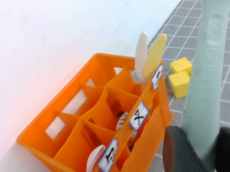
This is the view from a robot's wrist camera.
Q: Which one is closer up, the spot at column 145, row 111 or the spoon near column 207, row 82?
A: spoon near column 207, row 82
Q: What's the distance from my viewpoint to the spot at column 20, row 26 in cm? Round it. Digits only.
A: 30
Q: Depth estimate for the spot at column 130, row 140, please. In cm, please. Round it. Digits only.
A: 29
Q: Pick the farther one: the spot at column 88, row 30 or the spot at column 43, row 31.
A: spot at column 88, row 30
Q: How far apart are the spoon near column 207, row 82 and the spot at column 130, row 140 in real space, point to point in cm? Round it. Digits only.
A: 20
